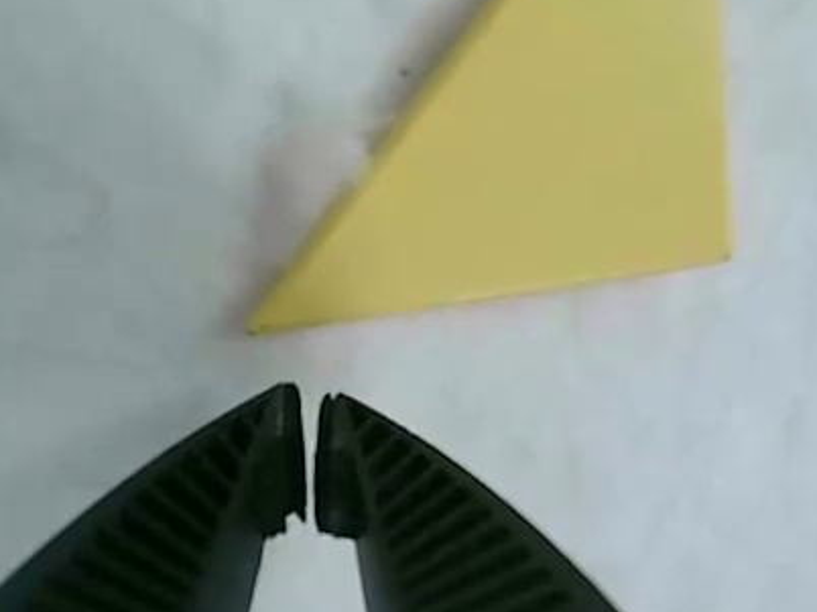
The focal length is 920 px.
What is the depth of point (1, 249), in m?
0.130
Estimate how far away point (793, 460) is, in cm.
15.4
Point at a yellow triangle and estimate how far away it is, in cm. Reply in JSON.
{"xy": [586, 129], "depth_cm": 13.6}
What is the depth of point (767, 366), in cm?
15.1
